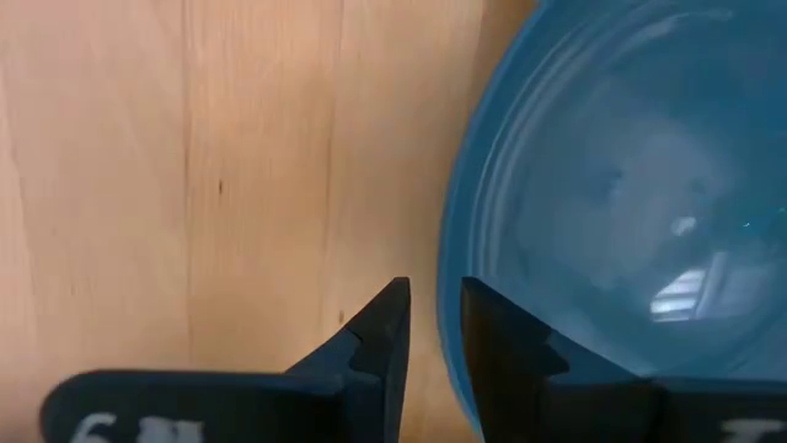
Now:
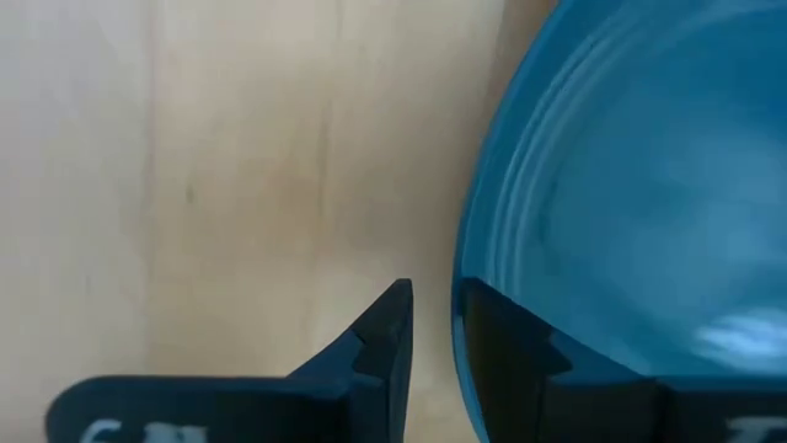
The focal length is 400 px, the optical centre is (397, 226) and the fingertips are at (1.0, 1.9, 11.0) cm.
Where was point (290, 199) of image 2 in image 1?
[302, 195]
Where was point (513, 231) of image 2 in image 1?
[488, 232]
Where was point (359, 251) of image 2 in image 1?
[360, 242]
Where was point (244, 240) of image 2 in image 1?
[265, 230]
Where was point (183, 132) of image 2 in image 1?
[212, 134]
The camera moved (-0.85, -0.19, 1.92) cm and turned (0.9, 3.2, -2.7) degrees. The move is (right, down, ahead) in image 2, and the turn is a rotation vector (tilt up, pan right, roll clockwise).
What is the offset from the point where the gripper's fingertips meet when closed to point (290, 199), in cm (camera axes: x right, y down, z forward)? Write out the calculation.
Match in image 1: (302, 195)
Lens distortion: small
Without the rotation = (302, 195) rotated by (-0.9, -3.2, 2.7) degrees = (280, 196)
Shift in x = 280 - 290 = -10 px
Pixels from centre = 280 - 397 = -117 px
Depth = (focal length × move right - pixels from centre × move ahead) / shift = (400 × (-0.85) - (-117) × 1.92) / (-10) = (-340 - (-224.64)) / (-10) = -115.36 / (-10) = 11.5 cm
Right of the camera = (x - centre x) × depth / focal length = (290 - 397) × 11.5 / 400 = -3.1 cm
Down from the camera = (y - centre y) × depth / focal length = (199 - 226) × 11.5 / 400 = -0.8 cm
Offset = (right, down, depth) - fingertips = (-3.1, -0.8, 11.5) - (1.0, 1.9, 11.0) = (-4.1, -2.7, 0.5) cm
Would the fingertips close on that exact spot? no
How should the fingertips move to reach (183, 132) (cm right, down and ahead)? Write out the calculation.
Match in image 1: (212, 134)
Lens distortion: small
Without the rotation = (212, 134) rotated by (-0.9, -3.2, 2.7) degrees = (189, 129)
Shift in x = 189 - 183 = 6 px, too small to triangulate
Depth by eye ≈ 10.6 cm
Right of the camera = (x - centre x) × depth / focal length = (183 - 397) × 10.6 / 400 = -5.7 cm
Down from the camera = (y - centre y) × depth / focal length = (132 - 226) × 10.6 / 400 = -2.5 cm
Offset = (right, down, depth) - fingertips = (-5.7, -2.5, 10.6) - (1.0, 1.9, 11.0) = (-6.7, -4.4, -0.4) cm
Would the fingertips close on that exact spot? no
